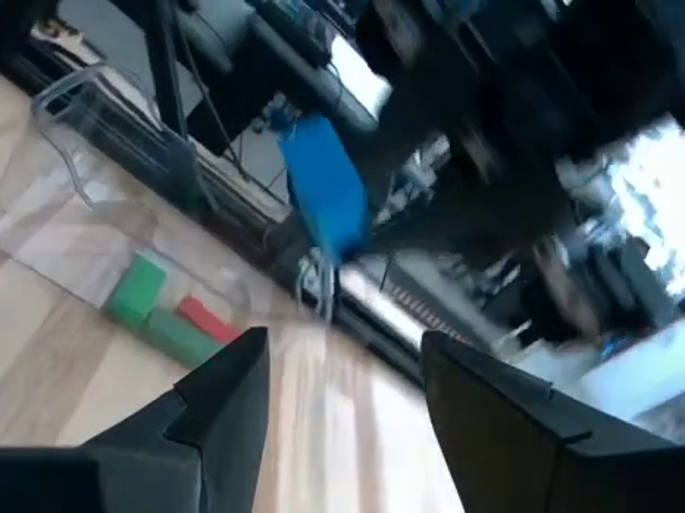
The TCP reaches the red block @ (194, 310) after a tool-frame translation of 10.9 centimetres to the left, 12.7 centimetres down and 28.0 centimetres forward.
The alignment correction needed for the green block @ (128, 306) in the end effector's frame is 14.8 centimetres to the left and 10.1 centimetres down.
